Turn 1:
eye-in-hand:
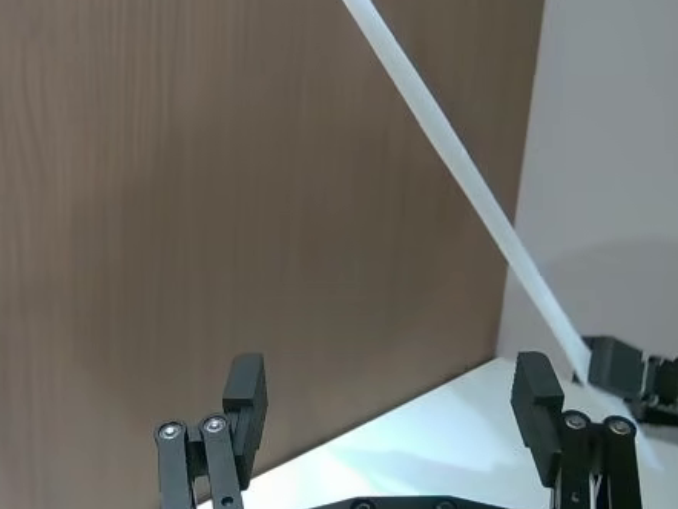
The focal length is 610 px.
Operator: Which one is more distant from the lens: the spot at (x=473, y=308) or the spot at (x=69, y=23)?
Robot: spot at (x=473, y=308)
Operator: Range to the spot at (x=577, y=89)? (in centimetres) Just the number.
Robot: 79.5
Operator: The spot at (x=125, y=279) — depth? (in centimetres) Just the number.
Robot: 44.1
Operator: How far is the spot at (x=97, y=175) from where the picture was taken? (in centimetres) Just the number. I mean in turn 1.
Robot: 40.9
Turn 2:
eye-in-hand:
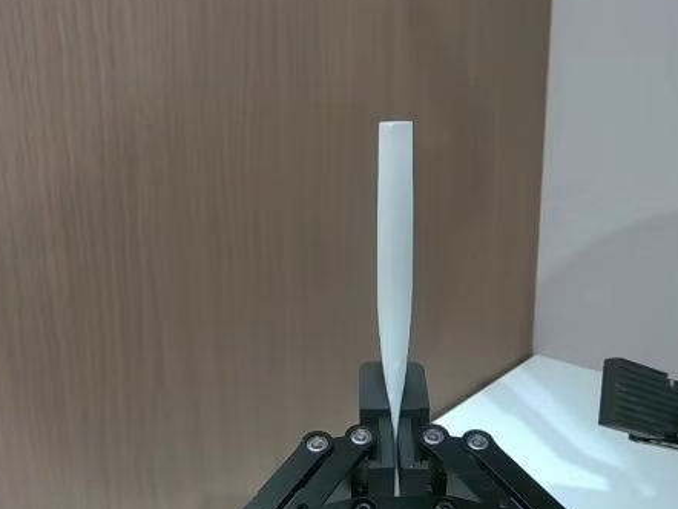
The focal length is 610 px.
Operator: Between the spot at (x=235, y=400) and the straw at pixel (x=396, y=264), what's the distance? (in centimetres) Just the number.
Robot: 33.1
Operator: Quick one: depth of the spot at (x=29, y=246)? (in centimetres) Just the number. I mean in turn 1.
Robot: 38.7
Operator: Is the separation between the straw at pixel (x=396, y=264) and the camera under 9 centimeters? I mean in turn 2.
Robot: no
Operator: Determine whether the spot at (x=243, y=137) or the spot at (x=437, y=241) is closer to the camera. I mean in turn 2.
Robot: spot at (x=243, y=137)
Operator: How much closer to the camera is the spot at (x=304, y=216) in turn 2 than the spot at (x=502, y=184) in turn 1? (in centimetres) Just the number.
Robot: 36.4
